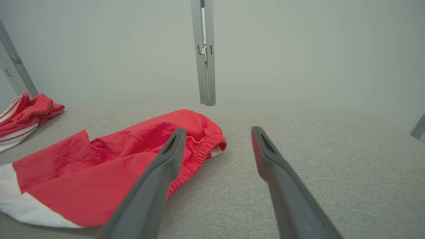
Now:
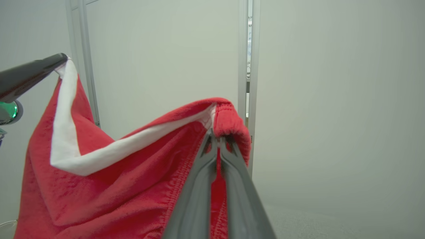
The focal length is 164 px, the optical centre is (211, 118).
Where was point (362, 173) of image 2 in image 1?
[320, 71]
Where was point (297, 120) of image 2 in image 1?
[260, 22]
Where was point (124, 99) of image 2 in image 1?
[48, 26]
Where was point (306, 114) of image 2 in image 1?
[269, 12]
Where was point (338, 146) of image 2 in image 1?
[300, 46]
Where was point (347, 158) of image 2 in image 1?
[307, 59]
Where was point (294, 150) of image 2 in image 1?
[257, 58]
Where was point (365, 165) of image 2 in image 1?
[323, 63]
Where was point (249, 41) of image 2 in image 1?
out of view
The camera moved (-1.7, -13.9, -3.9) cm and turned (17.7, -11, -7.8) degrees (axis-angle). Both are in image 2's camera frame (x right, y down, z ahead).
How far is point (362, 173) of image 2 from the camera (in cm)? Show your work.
Same point in image 1: (320, 71)
Lens distortion: too large to triangulate
Estimated depth ≈ 61.0 cm
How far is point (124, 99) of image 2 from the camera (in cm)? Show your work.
Same point in image 1: (48, 26)
Lens distortion: too large to triangulate
Estimated depth ≈ 98.0 cm
